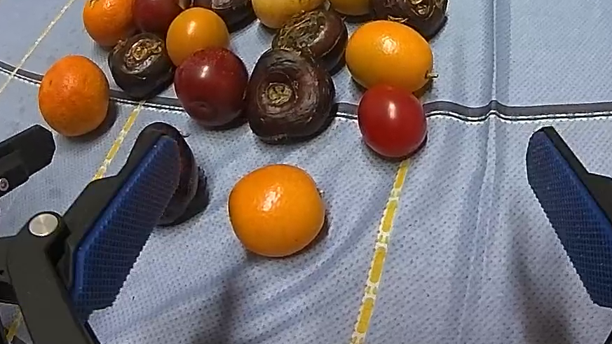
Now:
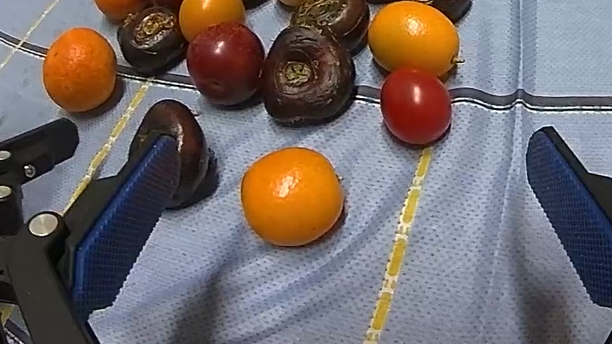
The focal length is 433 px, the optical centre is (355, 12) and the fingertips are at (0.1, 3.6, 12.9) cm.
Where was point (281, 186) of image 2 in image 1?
[264, 201]
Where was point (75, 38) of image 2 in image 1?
[68, 66]
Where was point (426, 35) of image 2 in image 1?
[399, 53]
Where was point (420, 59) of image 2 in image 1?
[394, 77]
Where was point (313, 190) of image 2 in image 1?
[295, 204]
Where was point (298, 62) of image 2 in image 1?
[280, 82]
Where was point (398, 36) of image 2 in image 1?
[373, 55]
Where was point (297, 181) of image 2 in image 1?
[279, 196]
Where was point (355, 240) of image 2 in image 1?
[337, 250]
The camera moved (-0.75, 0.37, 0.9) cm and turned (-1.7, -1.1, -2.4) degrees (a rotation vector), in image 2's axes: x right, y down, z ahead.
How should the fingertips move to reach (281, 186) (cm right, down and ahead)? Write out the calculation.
Match in image 1: (264, 201)
Lens distortion: too large to triangulate
Depth ≈ 13.4 cm
Right of the camera ≈ -2.5 cm
Down from the camera ≈ 5.8 cm
From the fingertips = (right, down, depth) − fingertips = (-2.5, 5.8, 13.4) − (0.1, 3.6, 12.9) = (-2.6, 2.2, 0.5) cm
Between the fingers? no
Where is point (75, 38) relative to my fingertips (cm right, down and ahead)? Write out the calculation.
Match in image 1: (68, 66)
Lens distortion: too large to triangulate
Depth ≈ 19.8 cm
Right of the camera ≈ -15.2 cm
Down from the camera ≈ 1.4 cm
From the fingertips = (right, down, depth) − fingertips = (-15.2, 1.4, 19.8) − (0.1, 3.6, 12.9) = (-15.3, -2.2, 6.9) cm
Between the fingers? no
